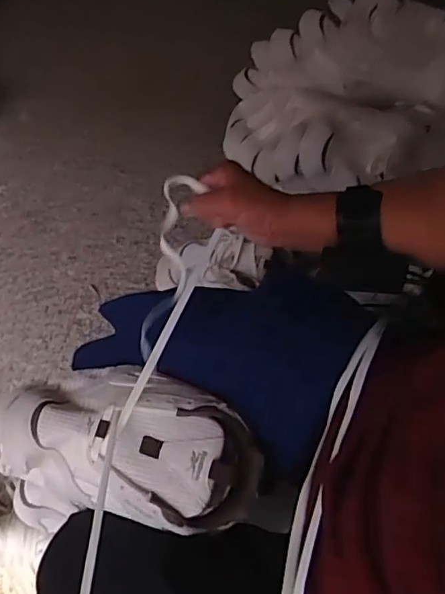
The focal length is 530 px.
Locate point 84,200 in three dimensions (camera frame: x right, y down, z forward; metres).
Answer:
(-0.310, -0.216, 1.156)

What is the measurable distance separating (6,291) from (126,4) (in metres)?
0.985

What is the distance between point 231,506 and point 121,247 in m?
0.715

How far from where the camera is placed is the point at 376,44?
899 mm

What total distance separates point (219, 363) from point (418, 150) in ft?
1.555

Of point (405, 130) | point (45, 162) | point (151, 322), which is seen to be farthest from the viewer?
point (45, 162)

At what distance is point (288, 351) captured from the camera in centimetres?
56.3

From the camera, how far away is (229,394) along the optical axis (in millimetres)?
563

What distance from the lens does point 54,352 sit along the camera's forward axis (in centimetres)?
99.0

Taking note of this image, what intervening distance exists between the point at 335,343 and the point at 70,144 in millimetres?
904

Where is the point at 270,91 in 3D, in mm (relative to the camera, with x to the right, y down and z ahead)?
(82, -362, 932)

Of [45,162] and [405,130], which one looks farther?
[45,162]

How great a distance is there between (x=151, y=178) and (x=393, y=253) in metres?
0.801

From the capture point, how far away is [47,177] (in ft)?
3.901

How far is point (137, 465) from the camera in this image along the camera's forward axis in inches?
18.00

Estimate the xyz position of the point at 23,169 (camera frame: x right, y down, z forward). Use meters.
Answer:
(-0.470, -0.301, 1.202)

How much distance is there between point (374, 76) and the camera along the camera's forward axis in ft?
2.987

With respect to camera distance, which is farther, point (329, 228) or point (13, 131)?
point (13, 131)

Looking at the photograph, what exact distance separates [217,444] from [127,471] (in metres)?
0.080

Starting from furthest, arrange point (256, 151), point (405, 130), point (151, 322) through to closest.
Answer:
point (256, 151) > point (405, 130) > point (151, 322)

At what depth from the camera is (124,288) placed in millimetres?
1053

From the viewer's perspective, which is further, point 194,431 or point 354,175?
point 354,175

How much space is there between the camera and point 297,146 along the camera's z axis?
0.845m
